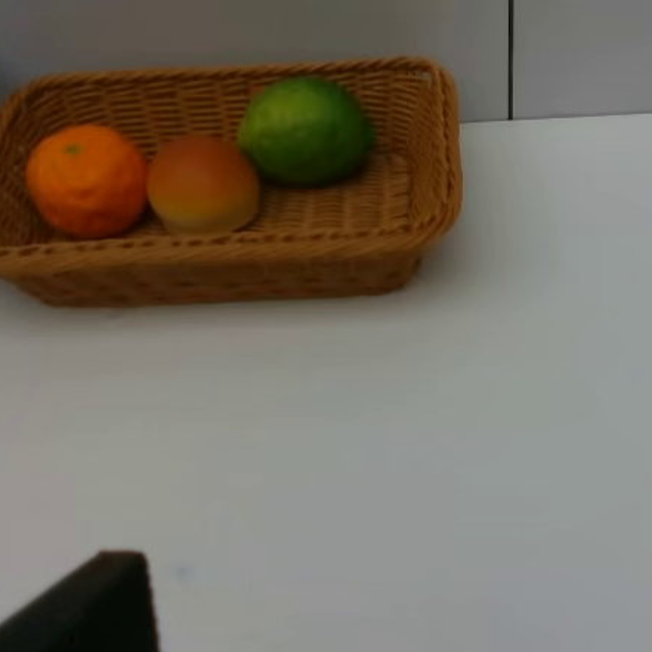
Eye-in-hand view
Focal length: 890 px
The remaining forward travel before the fingers are even with the tan basket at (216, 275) is 39 cm.
In the photo, the tan basket is found to the left of the gripper.
